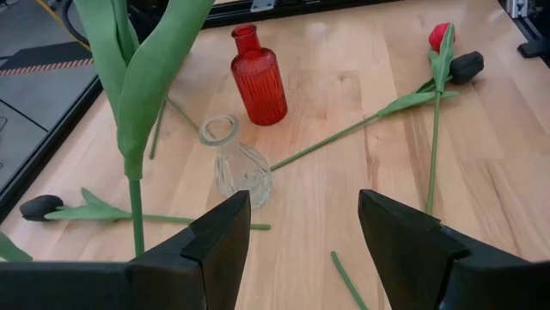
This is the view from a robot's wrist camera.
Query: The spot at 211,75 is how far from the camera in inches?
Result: About 19.8 inches from the camera.
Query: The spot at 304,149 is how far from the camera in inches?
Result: About 13.9 inches from the camera.
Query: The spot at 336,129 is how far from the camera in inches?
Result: About 14.3 inches from the camera.
